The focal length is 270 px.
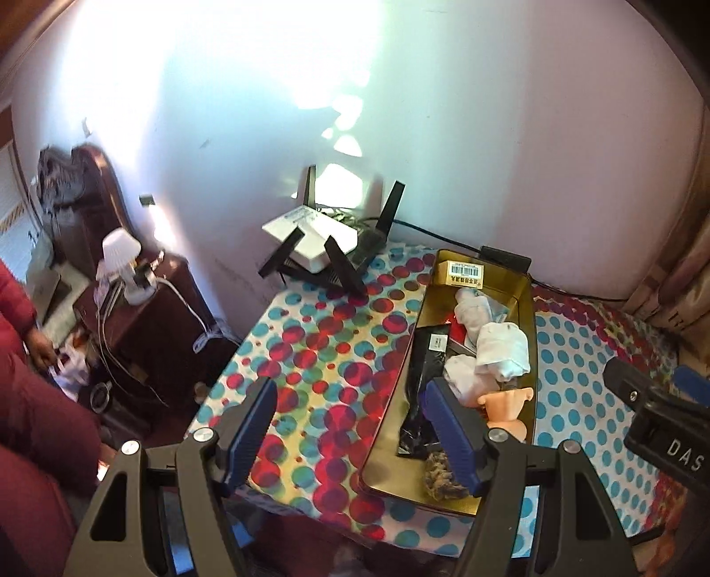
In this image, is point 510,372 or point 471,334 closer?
point 510,372

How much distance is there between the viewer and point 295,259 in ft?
1.24

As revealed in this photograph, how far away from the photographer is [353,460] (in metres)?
0.24

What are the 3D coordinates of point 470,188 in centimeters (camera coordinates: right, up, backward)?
(19.1, 18.8, -37.6)

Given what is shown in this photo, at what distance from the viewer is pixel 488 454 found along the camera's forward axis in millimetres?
67

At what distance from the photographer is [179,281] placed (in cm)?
77.6

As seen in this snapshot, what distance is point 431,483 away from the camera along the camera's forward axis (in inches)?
7.51

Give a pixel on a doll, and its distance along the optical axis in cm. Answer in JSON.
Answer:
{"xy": [508, 406], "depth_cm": 20.8}

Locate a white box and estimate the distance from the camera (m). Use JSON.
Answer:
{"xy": [312, 235], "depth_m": 0.382}

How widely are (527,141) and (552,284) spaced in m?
0.28

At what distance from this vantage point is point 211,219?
2.048 feet

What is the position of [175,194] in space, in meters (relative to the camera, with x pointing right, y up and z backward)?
(-0.484, 0.311, -0.597)

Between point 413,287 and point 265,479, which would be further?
point 413,287

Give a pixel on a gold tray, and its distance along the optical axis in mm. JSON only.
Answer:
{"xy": [530, 311], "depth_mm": 307}

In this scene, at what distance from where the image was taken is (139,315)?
24.96 inches

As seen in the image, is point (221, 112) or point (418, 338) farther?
point (221, 112)

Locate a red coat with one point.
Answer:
(27, 400)

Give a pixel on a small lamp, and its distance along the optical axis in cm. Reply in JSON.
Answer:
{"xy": [120, 258], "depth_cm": 54.2}

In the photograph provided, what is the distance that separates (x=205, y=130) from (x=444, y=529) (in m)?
0.76

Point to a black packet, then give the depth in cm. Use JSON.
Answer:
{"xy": [422, 355], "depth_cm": 29.0}

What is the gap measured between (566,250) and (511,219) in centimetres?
12.6

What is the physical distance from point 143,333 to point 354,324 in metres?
0.72

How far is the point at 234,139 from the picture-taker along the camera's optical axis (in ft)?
1.44
